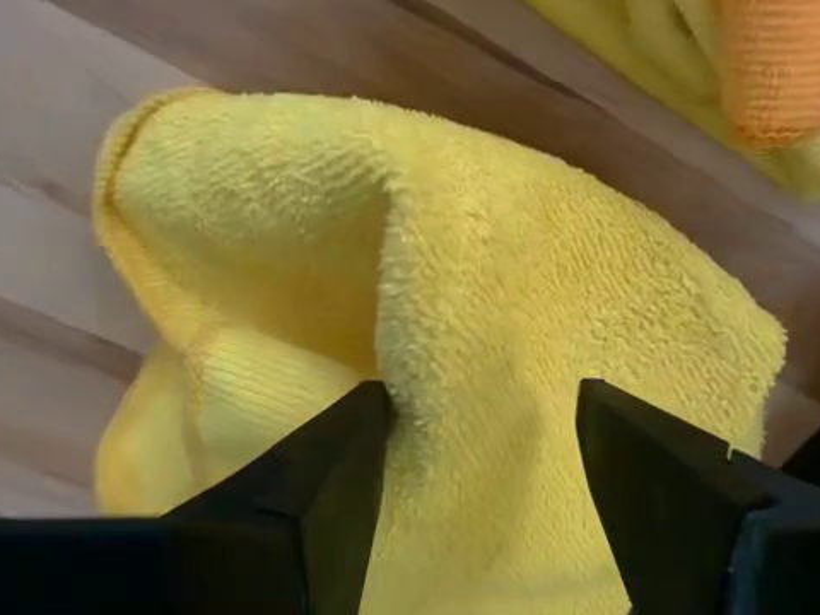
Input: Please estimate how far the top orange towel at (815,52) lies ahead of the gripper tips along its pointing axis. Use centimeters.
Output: 1.8 centimeters
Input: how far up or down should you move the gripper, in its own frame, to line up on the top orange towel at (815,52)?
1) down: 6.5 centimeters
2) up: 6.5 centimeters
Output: 2
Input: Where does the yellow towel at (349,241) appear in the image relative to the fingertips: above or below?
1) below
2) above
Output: 2
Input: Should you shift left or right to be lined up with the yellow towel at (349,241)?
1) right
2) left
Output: 2
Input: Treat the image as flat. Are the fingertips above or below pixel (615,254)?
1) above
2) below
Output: 2
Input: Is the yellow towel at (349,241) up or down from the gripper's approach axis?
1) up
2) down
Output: 1
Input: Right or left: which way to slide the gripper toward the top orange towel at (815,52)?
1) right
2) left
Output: 1
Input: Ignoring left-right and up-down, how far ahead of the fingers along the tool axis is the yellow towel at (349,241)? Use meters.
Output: 0.014 meters
